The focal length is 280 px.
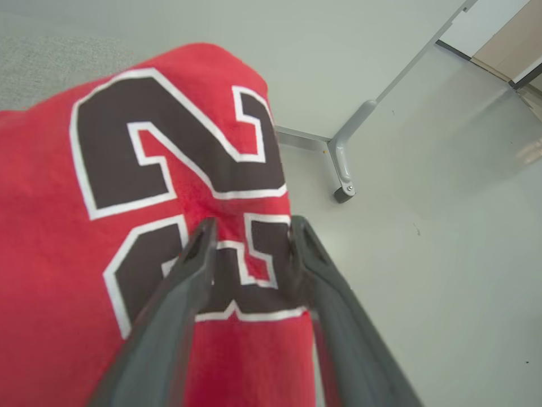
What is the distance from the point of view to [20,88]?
0.629 feet

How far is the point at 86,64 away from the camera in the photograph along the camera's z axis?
241 millimetres

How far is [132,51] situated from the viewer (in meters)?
0.289

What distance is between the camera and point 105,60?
0.257 meters

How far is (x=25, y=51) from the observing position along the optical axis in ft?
0.702

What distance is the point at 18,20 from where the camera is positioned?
23.2 centimetres

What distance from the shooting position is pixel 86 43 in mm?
259

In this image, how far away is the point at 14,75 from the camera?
7.70 inches

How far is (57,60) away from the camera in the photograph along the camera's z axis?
8.93 inches
